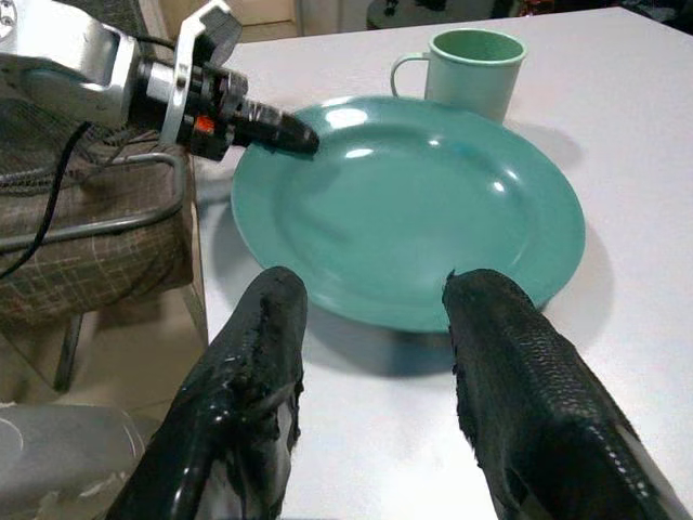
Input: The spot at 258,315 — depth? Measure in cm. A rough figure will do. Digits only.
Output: 7
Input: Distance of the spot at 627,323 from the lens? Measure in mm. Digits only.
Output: 266
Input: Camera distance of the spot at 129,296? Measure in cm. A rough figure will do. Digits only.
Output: 78
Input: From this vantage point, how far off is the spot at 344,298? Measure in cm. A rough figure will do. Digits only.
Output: 24
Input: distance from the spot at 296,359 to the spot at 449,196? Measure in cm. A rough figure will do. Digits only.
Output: 28
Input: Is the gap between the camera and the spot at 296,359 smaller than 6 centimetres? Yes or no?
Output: no
